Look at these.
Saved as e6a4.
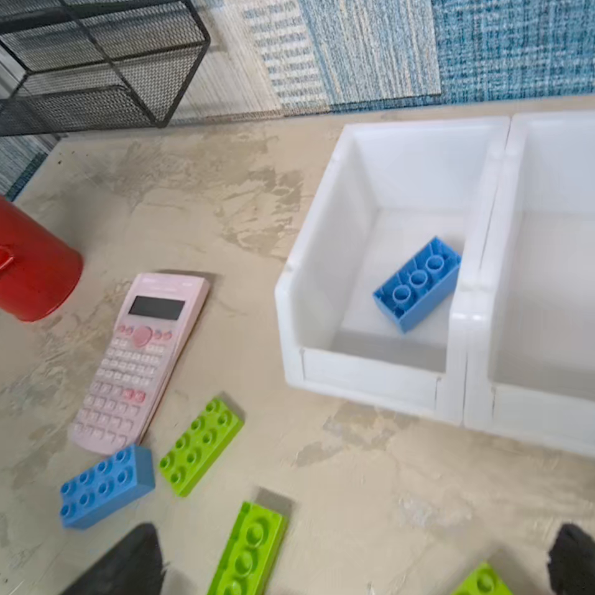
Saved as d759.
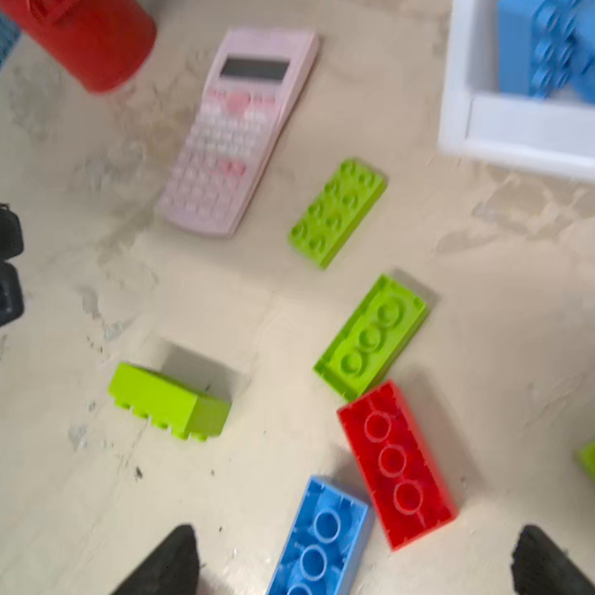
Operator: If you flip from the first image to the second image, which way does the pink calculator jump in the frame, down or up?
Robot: up
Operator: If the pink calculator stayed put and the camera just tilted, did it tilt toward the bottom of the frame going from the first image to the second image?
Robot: yes
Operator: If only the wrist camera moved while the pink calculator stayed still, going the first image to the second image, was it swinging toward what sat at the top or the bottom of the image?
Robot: the bottom
